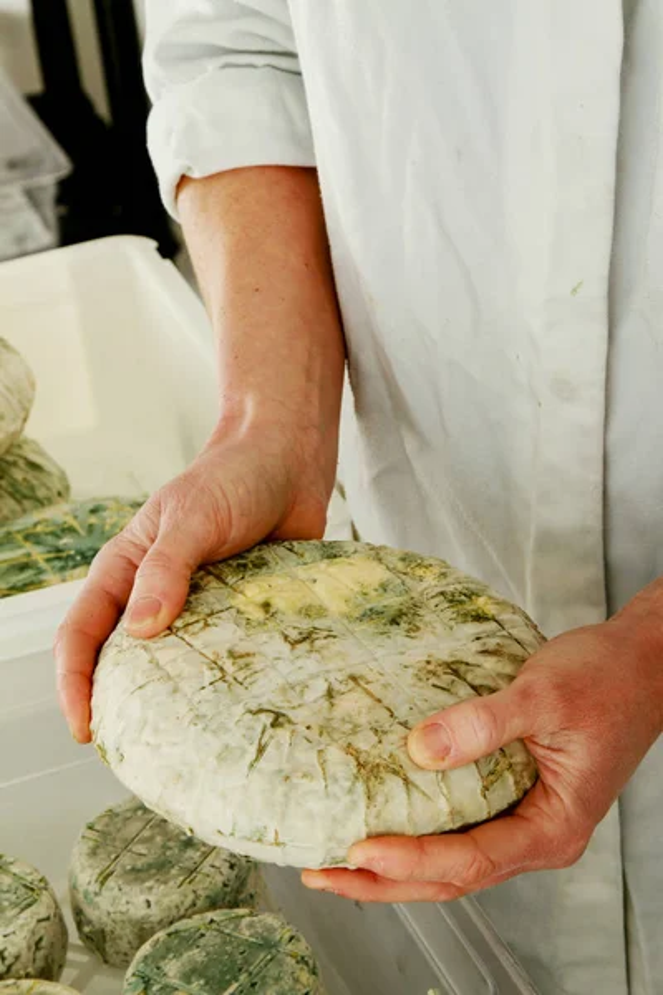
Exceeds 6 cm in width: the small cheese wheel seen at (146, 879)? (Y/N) Y.
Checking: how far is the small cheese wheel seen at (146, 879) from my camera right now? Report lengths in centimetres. 96.8
